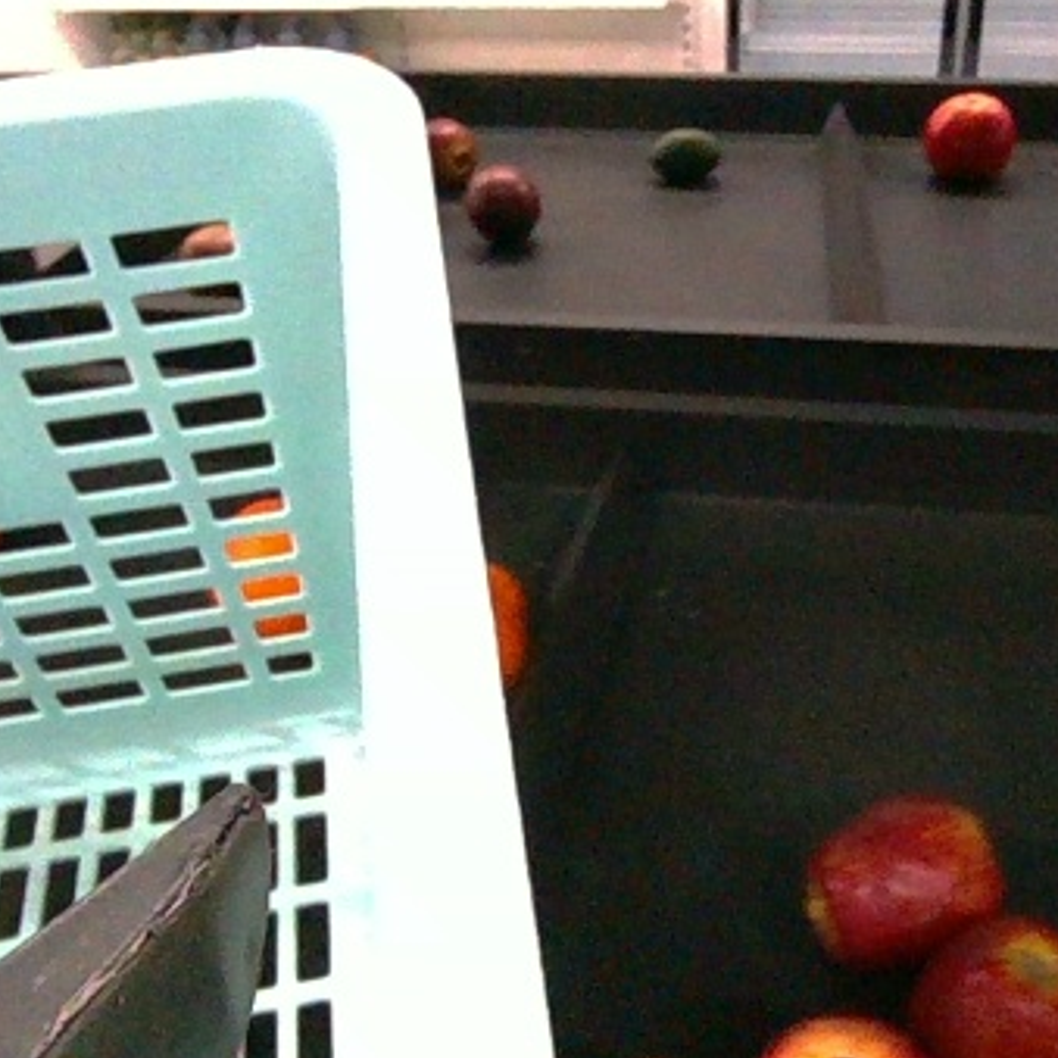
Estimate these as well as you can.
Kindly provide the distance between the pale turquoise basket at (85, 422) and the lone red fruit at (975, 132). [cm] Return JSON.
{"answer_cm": 108.0}
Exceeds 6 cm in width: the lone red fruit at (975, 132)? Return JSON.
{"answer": true}
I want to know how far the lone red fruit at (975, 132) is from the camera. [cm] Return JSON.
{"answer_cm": 121.9}
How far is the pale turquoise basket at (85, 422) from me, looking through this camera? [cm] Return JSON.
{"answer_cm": 31.4}
